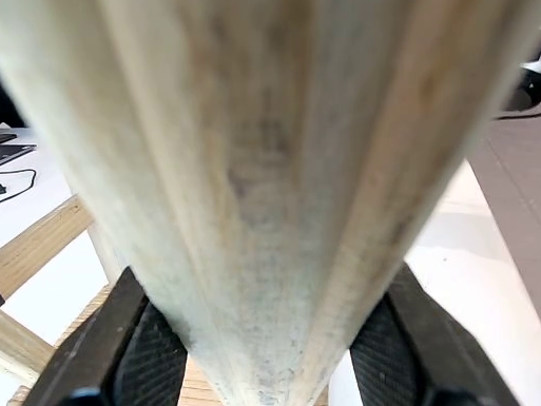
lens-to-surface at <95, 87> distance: 0.034 m.
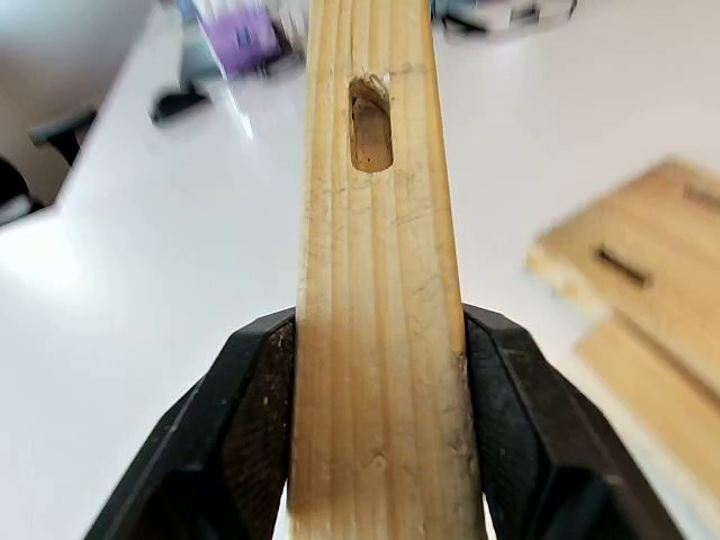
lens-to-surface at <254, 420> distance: 0.061 m.
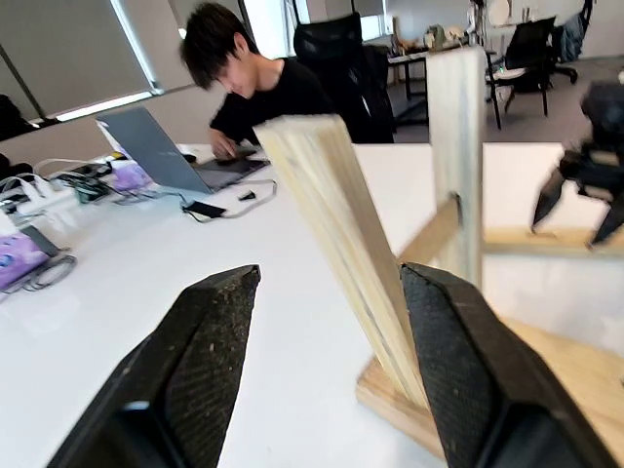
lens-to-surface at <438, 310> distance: 0.071 m.
